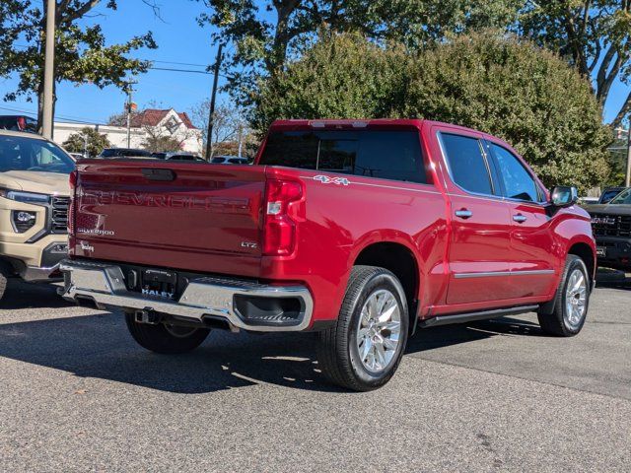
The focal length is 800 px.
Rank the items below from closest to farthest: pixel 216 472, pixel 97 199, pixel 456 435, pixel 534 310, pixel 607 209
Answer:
pixel 216 472
pixel 456 435
pixel 97 199
pixel 534 310
pixel 607 209

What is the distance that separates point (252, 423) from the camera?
4723 mm

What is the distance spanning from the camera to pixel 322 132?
22.4 feet

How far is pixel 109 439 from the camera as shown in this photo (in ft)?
14.2

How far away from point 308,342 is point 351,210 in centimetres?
251

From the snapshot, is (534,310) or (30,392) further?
(534,310)

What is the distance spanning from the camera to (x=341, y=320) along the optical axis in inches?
205

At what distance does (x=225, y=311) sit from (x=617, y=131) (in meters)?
27.3

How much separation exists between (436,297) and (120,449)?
9.44 feet

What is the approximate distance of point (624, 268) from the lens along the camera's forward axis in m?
13.7

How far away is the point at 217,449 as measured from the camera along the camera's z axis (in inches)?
167

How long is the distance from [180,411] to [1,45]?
1622cm

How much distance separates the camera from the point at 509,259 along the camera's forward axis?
7.07m

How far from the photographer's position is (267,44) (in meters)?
27.5

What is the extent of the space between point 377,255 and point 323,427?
5.34 feet

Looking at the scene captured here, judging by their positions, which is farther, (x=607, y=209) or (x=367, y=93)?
(x=367, y=93)

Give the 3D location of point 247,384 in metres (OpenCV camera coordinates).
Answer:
(-0.48, 1.05, 5.64)

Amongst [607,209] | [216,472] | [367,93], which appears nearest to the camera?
[216,472]

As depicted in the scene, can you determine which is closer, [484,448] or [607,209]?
[484,448]

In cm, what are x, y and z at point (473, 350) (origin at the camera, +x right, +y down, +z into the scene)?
(146, 105, 737)

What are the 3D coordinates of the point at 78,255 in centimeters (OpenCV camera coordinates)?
(-172, 14, 581)

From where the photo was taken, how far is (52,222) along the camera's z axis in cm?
824

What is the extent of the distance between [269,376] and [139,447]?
1797 mm
